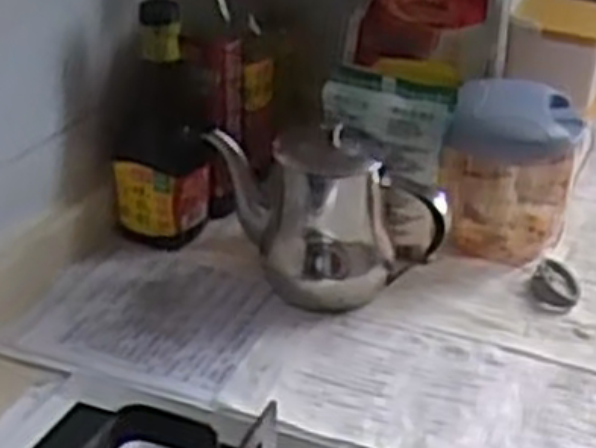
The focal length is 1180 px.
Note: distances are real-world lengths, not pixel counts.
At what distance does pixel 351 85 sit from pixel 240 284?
18.7 centimetres

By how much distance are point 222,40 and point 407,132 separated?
0.570ft

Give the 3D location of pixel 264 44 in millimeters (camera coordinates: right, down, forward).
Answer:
(-30, -163, 1084)

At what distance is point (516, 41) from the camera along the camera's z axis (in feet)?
3.416

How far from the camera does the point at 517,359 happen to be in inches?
34.72

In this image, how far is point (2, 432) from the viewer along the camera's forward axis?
2.663 feet

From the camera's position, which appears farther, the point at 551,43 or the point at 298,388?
the point at 551,43

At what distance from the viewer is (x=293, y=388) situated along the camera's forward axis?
851 mm

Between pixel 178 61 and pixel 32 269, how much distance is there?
0.200 meters

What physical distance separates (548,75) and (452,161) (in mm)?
147

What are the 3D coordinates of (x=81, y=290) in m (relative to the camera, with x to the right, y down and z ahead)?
(-0.170, 0.053, 0.955)

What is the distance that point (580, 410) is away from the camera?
2.743 feet

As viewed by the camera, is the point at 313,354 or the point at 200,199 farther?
the point at 200,199

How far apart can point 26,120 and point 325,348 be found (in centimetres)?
28.3

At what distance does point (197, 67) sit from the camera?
0.981 meters

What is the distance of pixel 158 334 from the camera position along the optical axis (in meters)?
0.905

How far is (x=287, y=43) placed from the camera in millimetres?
1092

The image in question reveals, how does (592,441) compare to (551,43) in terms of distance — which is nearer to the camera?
(592,441)

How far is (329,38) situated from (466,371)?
14.95 inches

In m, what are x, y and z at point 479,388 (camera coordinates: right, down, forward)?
(0.133, 0.120, 0.856)

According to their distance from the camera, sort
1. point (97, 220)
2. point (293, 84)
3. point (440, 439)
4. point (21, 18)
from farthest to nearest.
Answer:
point (293, 84) > point (97, 220) > point (21, 18) > point (440, 439)

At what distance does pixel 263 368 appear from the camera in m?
0.868

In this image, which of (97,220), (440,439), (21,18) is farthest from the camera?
(97,220)
